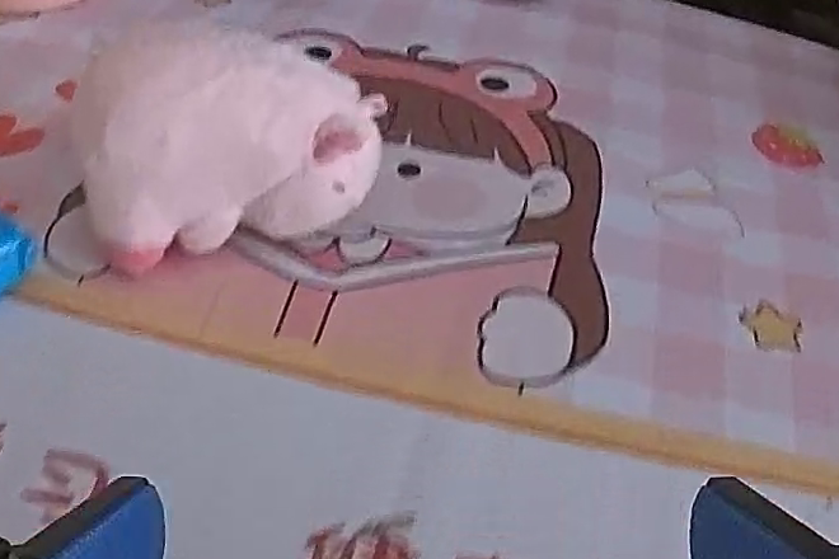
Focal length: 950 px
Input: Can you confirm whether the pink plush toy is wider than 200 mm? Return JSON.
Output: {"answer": false}
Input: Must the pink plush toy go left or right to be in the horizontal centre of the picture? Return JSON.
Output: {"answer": "right"}
